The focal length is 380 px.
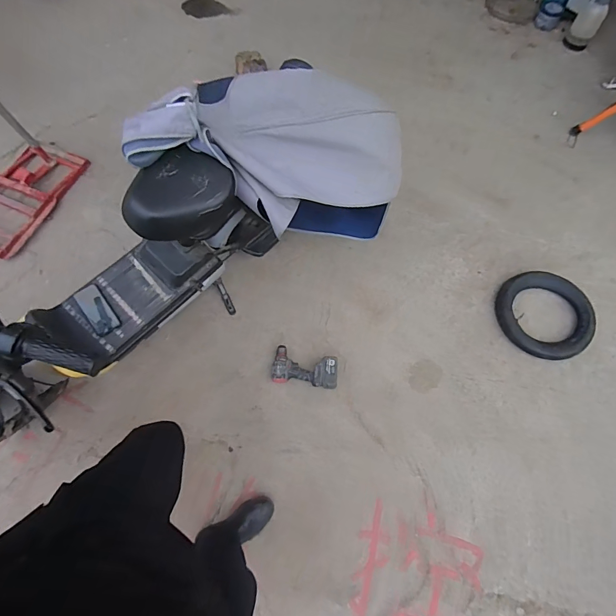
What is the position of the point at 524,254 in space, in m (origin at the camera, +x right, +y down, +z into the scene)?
(0.892, -0.223, 1.559)

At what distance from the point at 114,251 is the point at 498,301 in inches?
63.10

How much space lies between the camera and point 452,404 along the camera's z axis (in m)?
1.390

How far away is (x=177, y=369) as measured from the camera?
4.714 ft

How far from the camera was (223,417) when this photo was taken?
1379 millimetres

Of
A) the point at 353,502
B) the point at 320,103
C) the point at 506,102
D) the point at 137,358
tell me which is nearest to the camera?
the point at 320,103

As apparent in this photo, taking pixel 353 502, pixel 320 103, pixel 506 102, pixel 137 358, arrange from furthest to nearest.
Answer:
1. pixel 506 102
2. pixel 137 358
3. pixel 353 502
4. pixel 320 103

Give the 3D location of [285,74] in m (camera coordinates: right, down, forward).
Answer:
(-0.065, -0.683, 1.106)

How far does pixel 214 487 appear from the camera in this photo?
1.287m

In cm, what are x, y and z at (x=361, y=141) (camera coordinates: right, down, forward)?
(16.5, -51.3, 116.7)

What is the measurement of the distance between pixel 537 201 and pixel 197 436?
1.703m

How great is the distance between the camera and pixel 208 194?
0.965 m

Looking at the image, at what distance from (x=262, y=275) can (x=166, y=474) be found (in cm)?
92.9

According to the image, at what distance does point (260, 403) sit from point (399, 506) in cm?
58.1

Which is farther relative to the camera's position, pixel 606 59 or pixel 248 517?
pixel 606 59

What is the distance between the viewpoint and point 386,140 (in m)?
1.172

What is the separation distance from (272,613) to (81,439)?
0.840 meters

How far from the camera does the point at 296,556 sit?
1241 millimetres

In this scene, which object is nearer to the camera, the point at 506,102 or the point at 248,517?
the point at 248,517

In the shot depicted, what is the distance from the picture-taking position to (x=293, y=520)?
1276mm

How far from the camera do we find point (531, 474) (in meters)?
1.298

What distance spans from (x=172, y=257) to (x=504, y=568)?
56.39 inches

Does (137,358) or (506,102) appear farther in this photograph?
(506,102)
